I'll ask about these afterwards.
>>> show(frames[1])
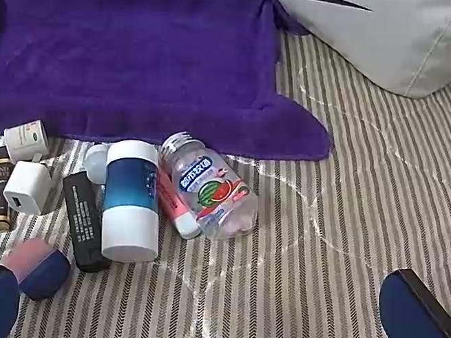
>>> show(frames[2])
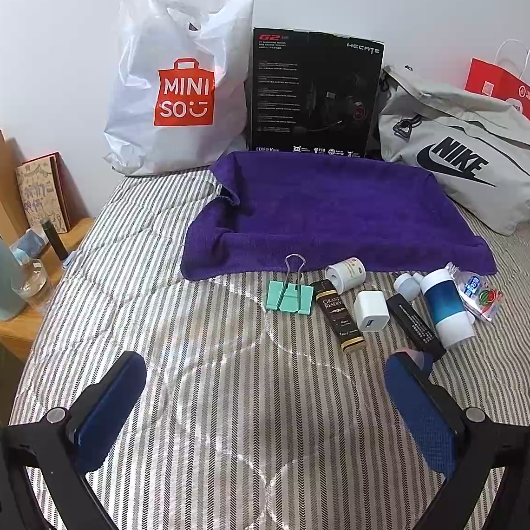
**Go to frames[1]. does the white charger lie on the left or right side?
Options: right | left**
left

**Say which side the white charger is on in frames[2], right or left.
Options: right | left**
right

